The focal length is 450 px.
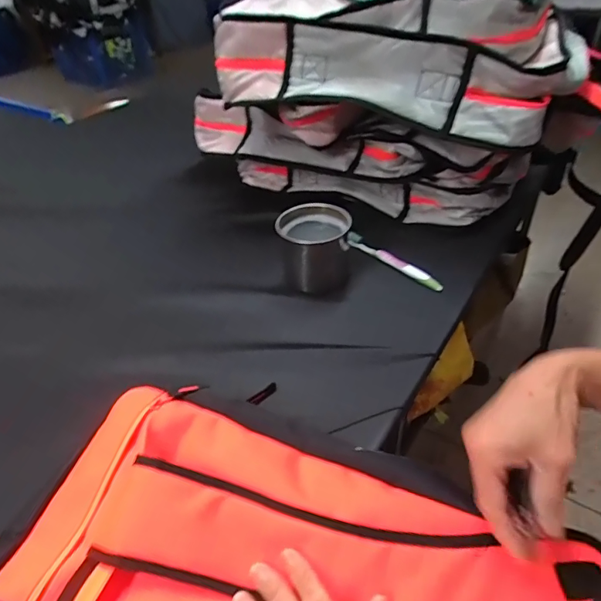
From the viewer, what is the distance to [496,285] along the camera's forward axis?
3.254 feet

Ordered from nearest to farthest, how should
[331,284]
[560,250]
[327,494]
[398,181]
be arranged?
[327,494]
[331,284]
[398,181]
[560,250]

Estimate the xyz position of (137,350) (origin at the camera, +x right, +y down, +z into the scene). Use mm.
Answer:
(-209, 64, 582)

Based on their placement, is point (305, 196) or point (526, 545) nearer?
point (526, 545)

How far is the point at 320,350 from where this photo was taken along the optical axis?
555 mm

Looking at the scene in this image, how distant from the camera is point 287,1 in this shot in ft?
3.10

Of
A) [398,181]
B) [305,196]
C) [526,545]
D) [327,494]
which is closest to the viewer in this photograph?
[526,545]

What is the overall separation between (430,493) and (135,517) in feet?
0.83

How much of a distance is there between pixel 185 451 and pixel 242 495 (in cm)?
6.6

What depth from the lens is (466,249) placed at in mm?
737

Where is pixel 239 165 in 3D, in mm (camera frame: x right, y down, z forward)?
(-120, -266, 892)

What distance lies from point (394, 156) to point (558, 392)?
48.1 cm

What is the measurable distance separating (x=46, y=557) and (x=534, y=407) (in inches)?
15.73

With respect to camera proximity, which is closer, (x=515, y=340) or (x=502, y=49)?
(x=502, y=49)

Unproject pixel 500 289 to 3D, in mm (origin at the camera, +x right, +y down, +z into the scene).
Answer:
(457, -26, 1034)

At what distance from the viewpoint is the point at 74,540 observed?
1.223 feet

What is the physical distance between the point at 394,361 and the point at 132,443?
1.001 ft

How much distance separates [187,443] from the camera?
41.4 centimetres

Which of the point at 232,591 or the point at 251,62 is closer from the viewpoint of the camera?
the point at 232,591

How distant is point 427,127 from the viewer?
636 millimetres

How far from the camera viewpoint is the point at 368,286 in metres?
0.65

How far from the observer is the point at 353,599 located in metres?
0.35

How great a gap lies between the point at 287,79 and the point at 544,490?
2.002ft
